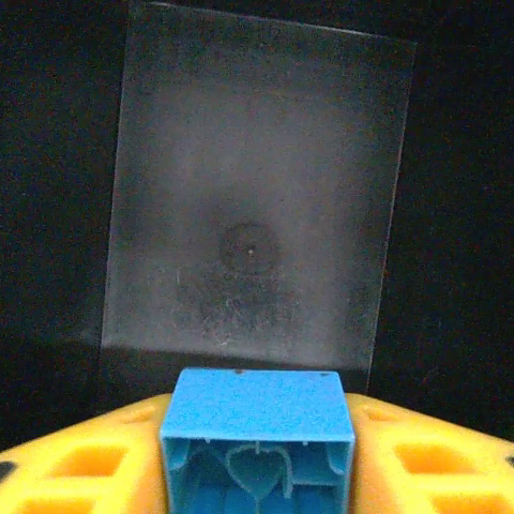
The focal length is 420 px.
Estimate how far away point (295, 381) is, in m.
0.081
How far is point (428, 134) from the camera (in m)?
0.128
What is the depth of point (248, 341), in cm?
15.0
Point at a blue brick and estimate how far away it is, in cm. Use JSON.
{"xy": [257, 405], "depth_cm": 7.5}
